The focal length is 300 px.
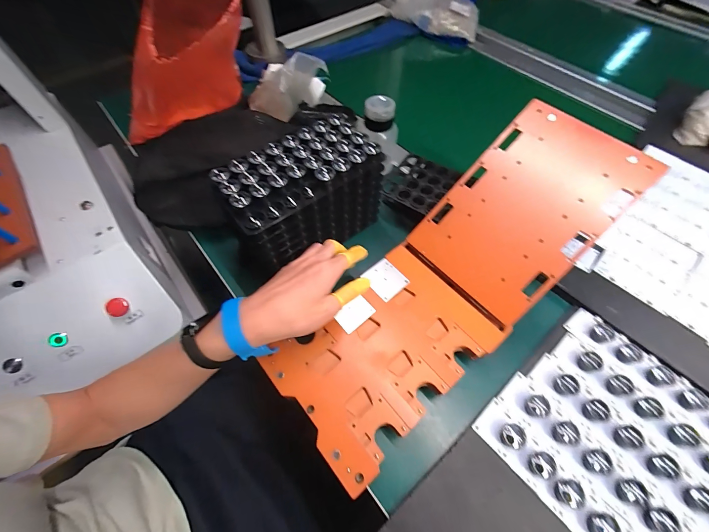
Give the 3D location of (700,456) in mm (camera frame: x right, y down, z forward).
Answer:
(352, 194, 309)

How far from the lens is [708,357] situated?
357 millimetres

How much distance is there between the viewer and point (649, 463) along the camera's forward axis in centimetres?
30.8

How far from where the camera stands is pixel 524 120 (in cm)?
37.5

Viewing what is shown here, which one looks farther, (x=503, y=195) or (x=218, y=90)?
(x=218, y=90)

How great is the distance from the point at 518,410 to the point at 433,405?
0.298ft

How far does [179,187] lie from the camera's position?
0.480 meters

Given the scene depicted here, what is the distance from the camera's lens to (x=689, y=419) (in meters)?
0.329

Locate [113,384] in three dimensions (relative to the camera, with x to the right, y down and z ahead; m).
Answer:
(-0.251, 0.124, 0.316)

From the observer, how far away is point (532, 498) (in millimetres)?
294

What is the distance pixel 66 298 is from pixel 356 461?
0.485 m

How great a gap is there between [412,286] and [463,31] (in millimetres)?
738

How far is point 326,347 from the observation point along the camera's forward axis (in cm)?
34.4

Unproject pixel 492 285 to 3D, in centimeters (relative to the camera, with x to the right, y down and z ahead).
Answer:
(16.2, 2.2, 35.6)

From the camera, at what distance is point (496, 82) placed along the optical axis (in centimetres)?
81.8

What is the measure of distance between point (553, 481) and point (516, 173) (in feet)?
1.087

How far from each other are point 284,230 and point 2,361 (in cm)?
45.9

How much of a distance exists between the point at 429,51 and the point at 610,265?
0.708 meters

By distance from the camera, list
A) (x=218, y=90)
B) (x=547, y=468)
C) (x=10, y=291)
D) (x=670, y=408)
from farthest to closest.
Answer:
(x=218, y=90)
(x=10, y=291)
(x=670, y=408)
(x=547, y=468)

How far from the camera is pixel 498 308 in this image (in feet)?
1.155

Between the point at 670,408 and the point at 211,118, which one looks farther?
the point at 211,118

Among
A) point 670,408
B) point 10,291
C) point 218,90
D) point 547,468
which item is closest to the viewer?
point 547,468

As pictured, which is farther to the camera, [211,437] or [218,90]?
[218,90]
